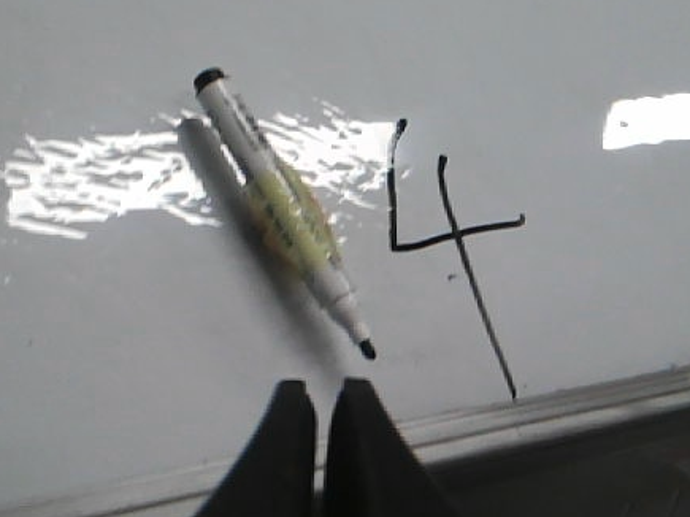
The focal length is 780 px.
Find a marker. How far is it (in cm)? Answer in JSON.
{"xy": [297, 230], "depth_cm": 28.8}
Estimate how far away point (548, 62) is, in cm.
40.3
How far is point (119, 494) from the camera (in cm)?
25.6
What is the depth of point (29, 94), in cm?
29.7
